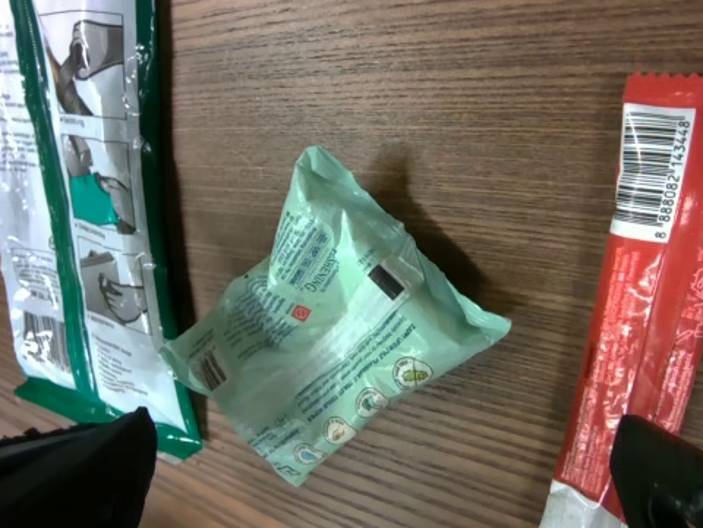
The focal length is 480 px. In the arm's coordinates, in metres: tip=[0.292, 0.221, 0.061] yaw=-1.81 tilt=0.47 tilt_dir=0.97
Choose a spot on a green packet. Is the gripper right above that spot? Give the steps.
Green packet: at (344, 323)
Going straight down, the gripper lands at: (455, 345)
Gap right in the picture ≈ -0.035 m
Gap up in the picture ≈ 0.001 m
Picture right, in the arm's axes = (cos(yaw), sin(yaw)) = (cos(-1.81), sin(-1.81)) = (-0.237, -0.972)
Picture up, in the arm's axes = (-sin(yaw), cos(yaw)) = (0.972, -0.237)
Move = gap right * picture right + gap up * picture up = -0.035 * (-0.237, -0.972) + 0.001 * (0.972, -0.237) = (0.009, 0.034) m
New position = tip + move = (0.292, 0.221) + (0.009, 0.034) = (0.301, 0.255) m
Length of the move = sqrt(0.009^2 + 0.034^2) = 0.035 m
Lined up (within 0.02 m)? 0.035 >= 0.02, so no
